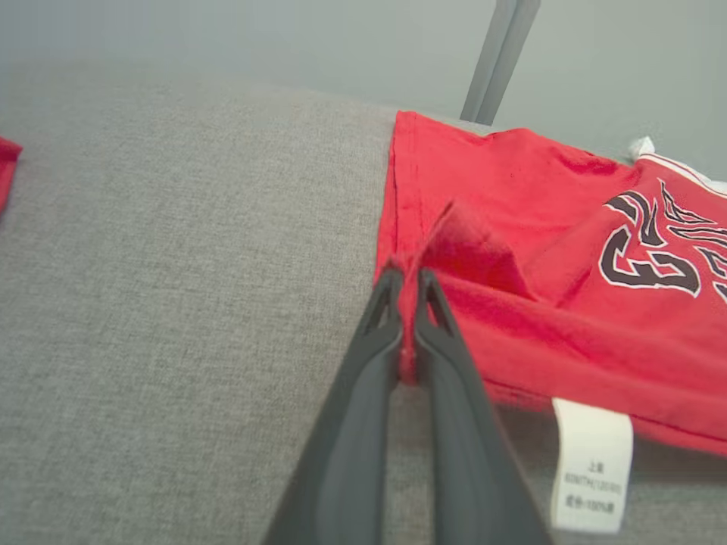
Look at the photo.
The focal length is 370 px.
| which nearer pixel (x=137, y=355) or pixel (x=1, y=114) | Pixel (x=137, y=355) |
| more distant: pixel (x=462, y=102) or pixel (x=572, y=207) | Pixel (x=462, y=102) |
| pixel (x=308, y=391) vs pixel (x=194, y=191) closest | Pixel (x=308, y=391) |
| lens-to-pixel (x=619, y=359) distance | 146mm |
| spatial distance pixel (x=194, y=191) to pixel (x=462, y=102) | 588mm |
| pixel (x=1, y=114) to pixel (x=137, y=355) straight line | 231mm |
